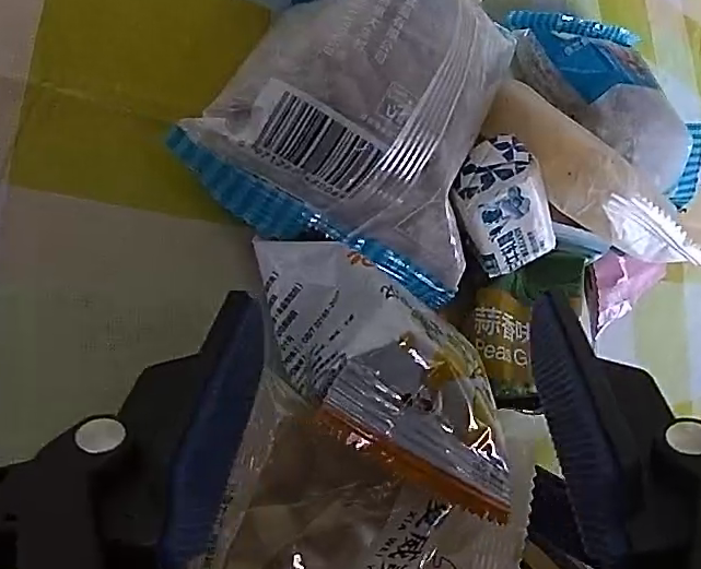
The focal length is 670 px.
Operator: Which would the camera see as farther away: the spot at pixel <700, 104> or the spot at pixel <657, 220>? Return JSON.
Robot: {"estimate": "spot at pixel <700, 104>"}
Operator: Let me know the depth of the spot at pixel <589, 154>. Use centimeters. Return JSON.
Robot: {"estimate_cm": 18.2}
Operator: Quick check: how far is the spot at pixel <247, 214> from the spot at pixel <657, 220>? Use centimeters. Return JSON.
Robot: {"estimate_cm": 13.6}
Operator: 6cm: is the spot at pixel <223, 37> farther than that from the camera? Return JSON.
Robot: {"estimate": true}
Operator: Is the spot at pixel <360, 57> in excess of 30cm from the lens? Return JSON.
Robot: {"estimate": false}
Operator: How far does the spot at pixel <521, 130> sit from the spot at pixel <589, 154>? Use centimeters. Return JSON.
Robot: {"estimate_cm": 2.6}
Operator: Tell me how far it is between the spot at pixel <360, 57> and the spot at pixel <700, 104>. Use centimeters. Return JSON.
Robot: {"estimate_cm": 29.2}
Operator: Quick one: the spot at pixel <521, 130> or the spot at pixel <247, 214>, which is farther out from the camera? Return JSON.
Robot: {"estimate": "spot at pixel <521, 130>"}
